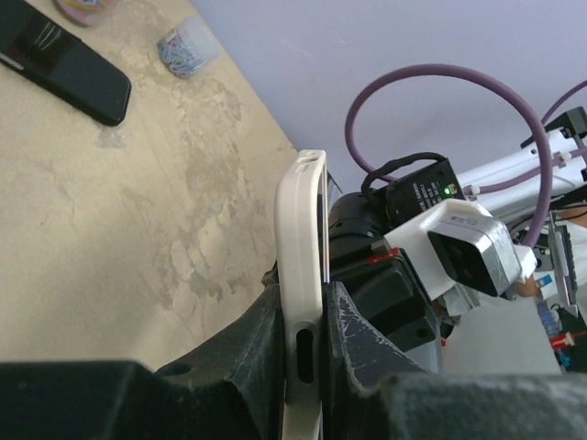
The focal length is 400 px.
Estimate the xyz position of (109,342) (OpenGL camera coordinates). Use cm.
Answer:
(-14.5, -9.7, -32.3)

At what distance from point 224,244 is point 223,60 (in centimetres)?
34.4

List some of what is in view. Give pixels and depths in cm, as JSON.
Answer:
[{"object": "screen", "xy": [309, 321], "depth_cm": 11.2}, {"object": "white phone case", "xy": [303, 238], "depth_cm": 10.9}]

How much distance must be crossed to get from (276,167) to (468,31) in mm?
376

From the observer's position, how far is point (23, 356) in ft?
0.897

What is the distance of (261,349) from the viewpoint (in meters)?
0.084

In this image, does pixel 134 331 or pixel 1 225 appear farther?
pixel 134 331

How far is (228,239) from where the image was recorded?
19.37 inches

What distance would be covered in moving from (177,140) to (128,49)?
0.392 feet

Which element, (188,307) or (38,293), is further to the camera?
(188,307)

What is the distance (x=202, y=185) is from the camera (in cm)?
49.1

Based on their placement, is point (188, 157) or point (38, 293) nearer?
point (38, 293)

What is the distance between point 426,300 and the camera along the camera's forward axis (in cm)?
24.2

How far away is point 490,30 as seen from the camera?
59.4 centimetres

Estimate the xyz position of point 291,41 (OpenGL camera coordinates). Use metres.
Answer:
(-0.003, 0.305, -0.677)

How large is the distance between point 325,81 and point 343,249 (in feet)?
1.718

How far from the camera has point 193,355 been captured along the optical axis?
8.3cm

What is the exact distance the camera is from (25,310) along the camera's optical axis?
28.5 centimetres
